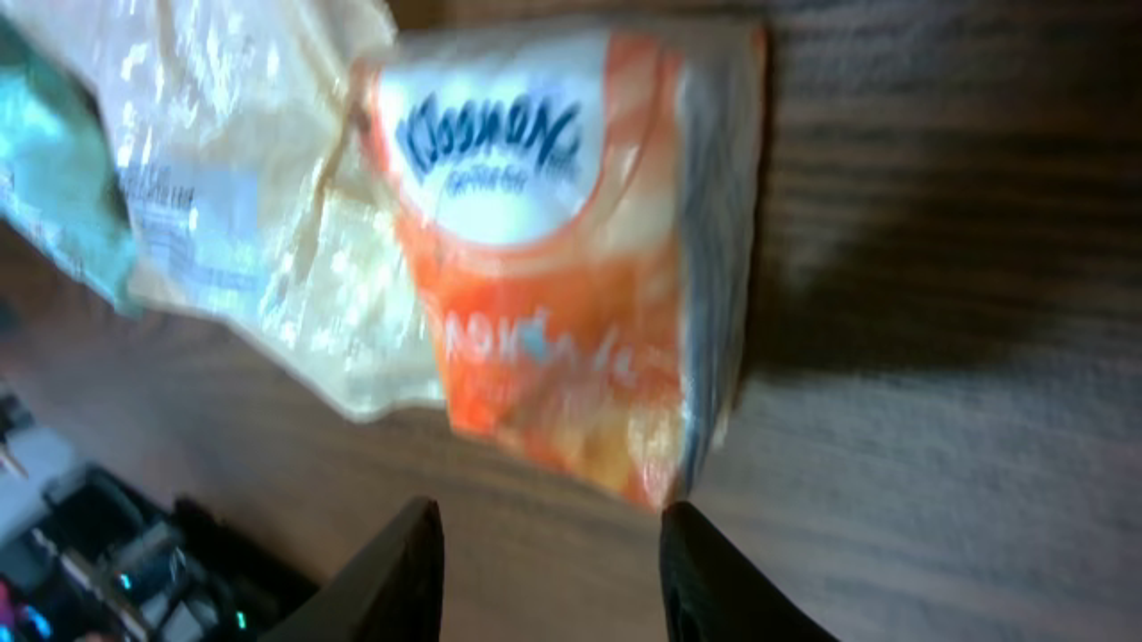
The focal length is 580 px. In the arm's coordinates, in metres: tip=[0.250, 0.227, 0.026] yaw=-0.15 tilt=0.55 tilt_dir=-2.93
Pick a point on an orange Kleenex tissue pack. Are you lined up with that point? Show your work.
Orange Kleenex tissue pack: at (561, 132)
Spot straight below the gripper: (594, 487)
Offset right in the picture ≈ -0.004 m
Offset up in the picture ≈ 0.063 m
Picture right, in the arm's axes = (cos(yaw), sin(yaw)) = (cos(-0.15), sin(-0.15)) = (0.989, -0.149)
Picture up, in the arm's axes = (-sin(yaw), cos(yaw)) = (0.149, 0.989)
Move = offset right × picture right + offset up × picture up = -0.004 × (0.989, -0.149) + 0.063 × (0.149, 0.989) = (0.005, 0.063) m
Goal = tip + move = (0.250, 0.227) + (0.005, 0.063) = (0.255, 0.290) m
Length of the move = √(0.005² + 0.063²) = 0.063 m
Lined up (within 0.02 m)? 0.063 ≥ 0.02, so no
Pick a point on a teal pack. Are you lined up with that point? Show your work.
Teal pack: at (61, 202)
Spot straight below the gripper: (594, 487)
Offset right in the picture ≈ -0.178 m
Offset up in the picture ≈ 0.015 m
Picture right, in the arm's axes = (cos(yaw), sin(yaw)) = (cos(-0.15), sin(-0.15)) = (0.989, -0.149)
Picture up, in the arm's axes = (-sin(yaw), cos(yaw)) = (0.149, 0.989)
Move = offset right × picture right + offset up × picture up = -0.178 × (0.989, -0.149) + 0.015 × (0.149, 0.989) = (-0.174, 0.041) m
Goal = tip + move = (0.250, 0.227) + (-0.174, 0.041) = (0.076, 0.268) m
Length of the move = √((-0.174)² + 0.041²) = 0.179 m
Lined up (within 0.02 m)? 0.179 ≥ 0.02, so no
